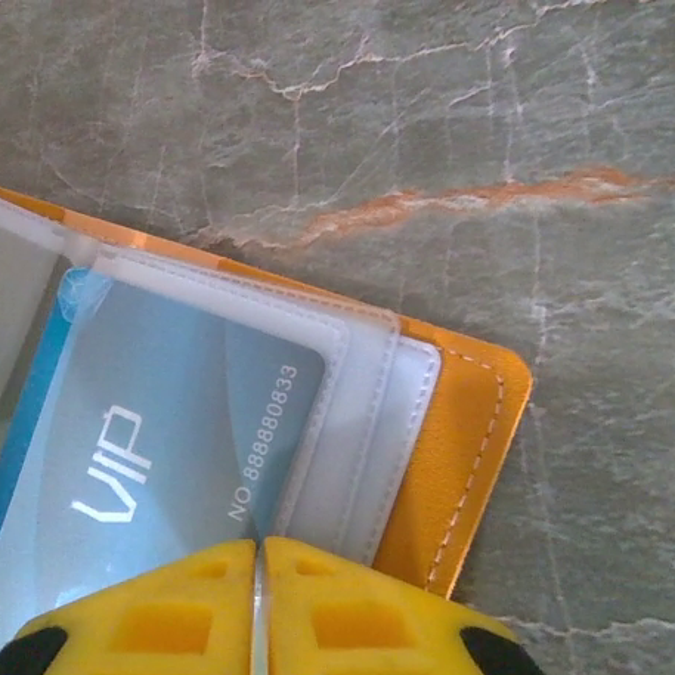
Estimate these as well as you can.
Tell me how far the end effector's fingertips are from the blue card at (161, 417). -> Roughly 1.2in
